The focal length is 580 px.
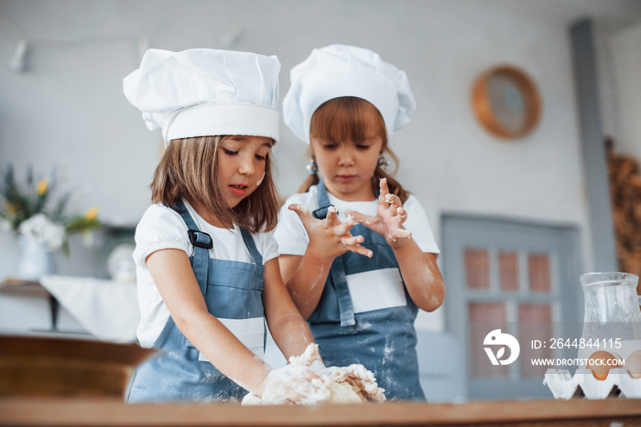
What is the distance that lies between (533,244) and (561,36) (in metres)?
1.58

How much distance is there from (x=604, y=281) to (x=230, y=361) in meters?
0.57

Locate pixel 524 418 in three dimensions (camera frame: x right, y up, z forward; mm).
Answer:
(187, -189, 538)

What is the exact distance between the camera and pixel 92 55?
2871 millimetres

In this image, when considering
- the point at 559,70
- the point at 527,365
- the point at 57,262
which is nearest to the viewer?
the point at 57,262

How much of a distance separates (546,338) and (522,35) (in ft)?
11.7

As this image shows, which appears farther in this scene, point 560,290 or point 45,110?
point 560,290

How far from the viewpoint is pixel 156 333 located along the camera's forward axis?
92 cm

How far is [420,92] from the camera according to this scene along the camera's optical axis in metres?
3.58

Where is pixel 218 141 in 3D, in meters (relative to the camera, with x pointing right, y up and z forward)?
(-0.17, 0.12, 0.97)

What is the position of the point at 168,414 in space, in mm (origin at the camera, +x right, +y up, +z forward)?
(-99, -131, 381)

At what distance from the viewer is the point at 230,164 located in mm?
982

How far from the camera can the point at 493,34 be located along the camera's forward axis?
394 cm

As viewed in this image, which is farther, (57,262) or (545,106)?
(545,106)

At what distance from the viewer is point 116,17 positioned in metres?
2.96

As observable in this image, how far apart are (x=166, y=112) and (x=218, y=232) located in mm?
226

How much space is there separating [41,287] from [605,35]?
4141mm

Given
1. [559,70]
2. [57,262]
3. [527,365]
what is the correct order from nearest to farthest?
[57,262]
[527,365]
[559,70]

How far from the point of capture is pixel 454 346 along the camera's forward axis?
3.01m

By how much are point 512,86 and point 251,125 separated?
3.29 m

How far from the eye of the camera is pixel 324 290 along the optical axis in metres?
1.20

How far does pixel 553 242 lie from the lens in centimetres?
393

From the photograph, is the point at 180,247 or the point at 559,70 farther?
the point at 559,70
